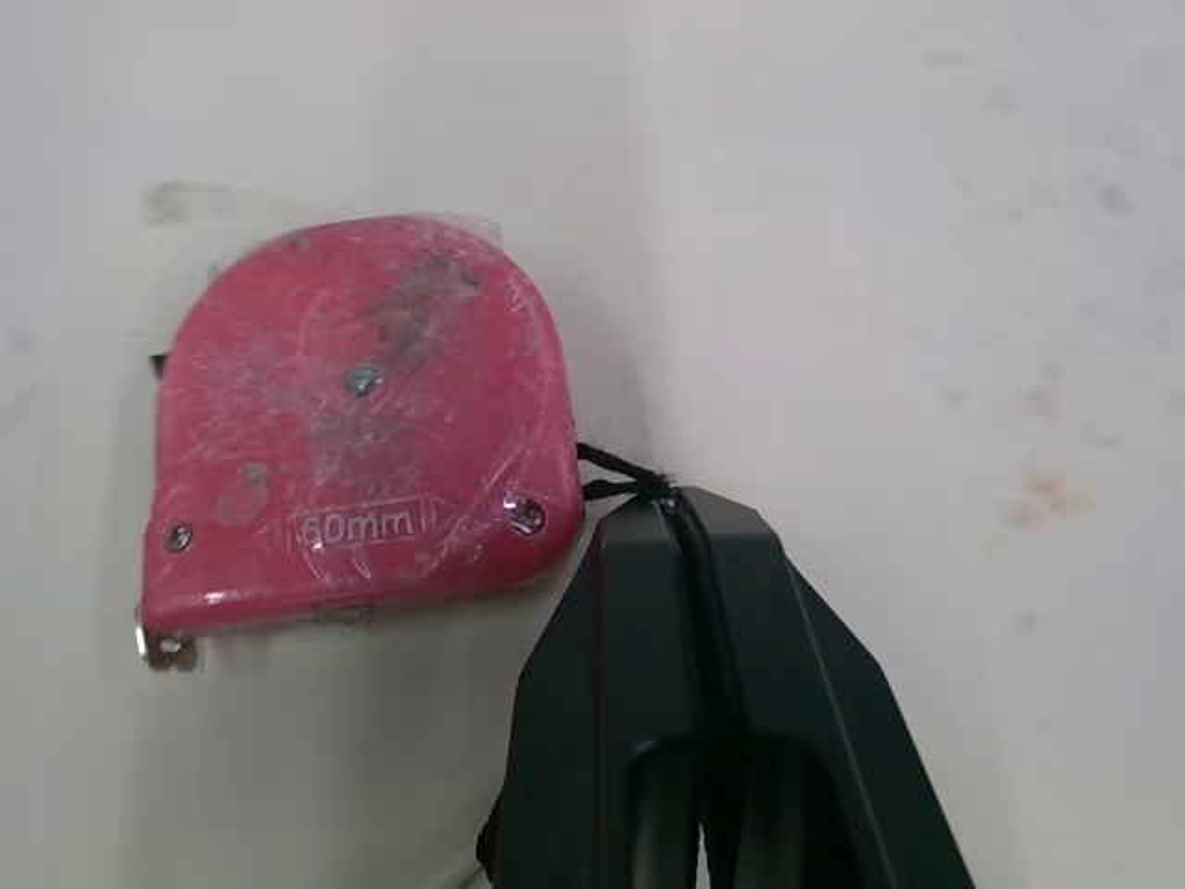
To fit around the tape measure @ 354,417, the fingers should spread five centimetres.
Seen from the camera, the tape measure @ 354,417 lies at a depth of nine centimetres.
